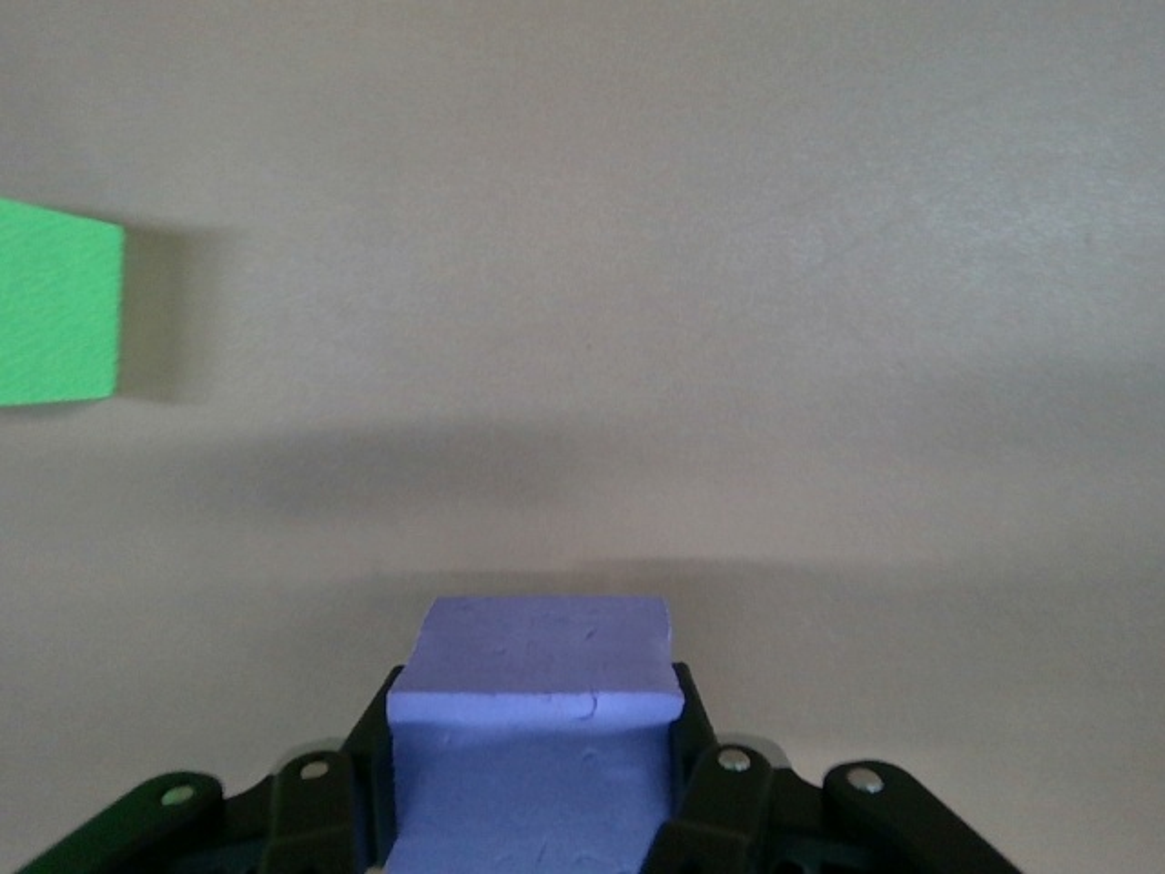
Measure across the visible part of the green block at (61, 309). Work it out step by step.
Actual span ≈ 5.5 cm
Edges: (61, 215), (61, 399)
Apparent span = 399 - 215 = 184 px
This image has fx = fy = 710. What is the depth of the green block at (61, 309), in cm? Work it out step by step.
Distance from the camera = focal length * actual span / apparent span = 710 * 5.5 / 184 = 21.2 cm
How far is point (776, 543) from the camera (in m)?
0.23
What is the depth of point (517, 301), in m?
0.23
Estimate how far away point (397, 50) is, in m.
0.22
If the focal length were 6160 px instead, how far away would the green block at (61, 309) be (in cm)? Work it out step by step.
Distance from the camera = focal length * actual span / apparent span = 6160 * 5.5 / 184 = 184.1 cm
